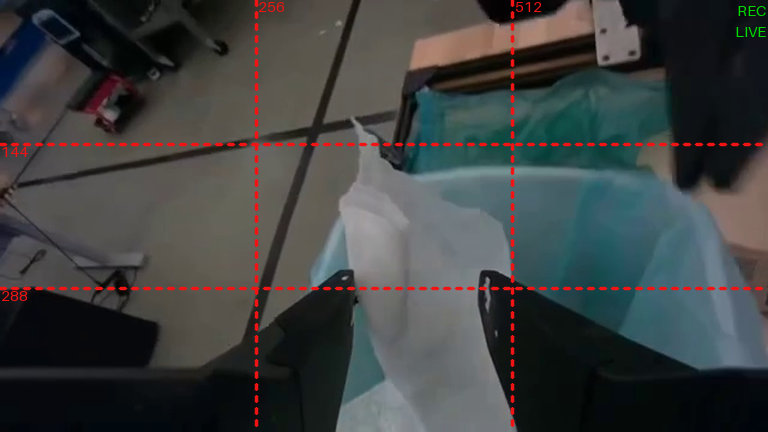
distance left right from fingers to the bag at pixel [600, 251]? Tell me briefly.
Probably 0.096m right.
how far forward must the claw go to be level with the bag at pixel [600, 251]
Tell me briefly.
About 0.078m.
